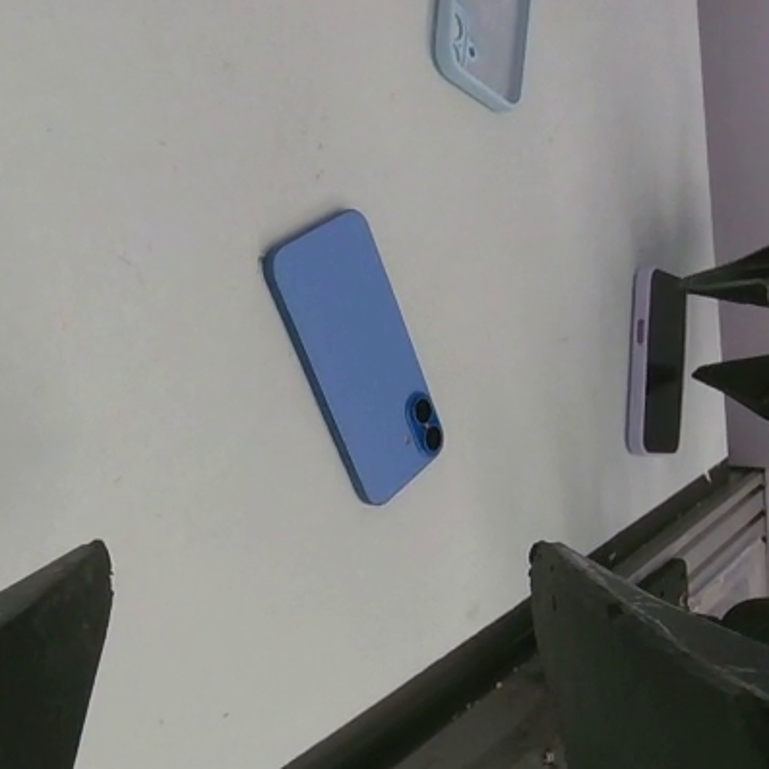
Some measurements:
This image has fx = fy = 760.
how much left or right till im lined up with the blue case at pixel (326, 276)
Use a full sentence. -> The horizontal offset in the image from the tool tip to the blue case at pixel (326, 276) is 0.3 centimeters to the right.
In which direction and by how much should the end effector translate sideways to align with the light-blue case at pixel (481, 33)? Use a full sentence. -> Measured sideways from the fingers, the position of the light-blue case at pixel (481, 33) is 9.6 centimeters to the right.
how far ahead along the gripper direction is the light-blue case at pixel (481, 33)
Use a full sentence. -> The remaining forward travel before the fingers are even with the light-blue case at pixel (481, 33) is 40.7 centimeters.
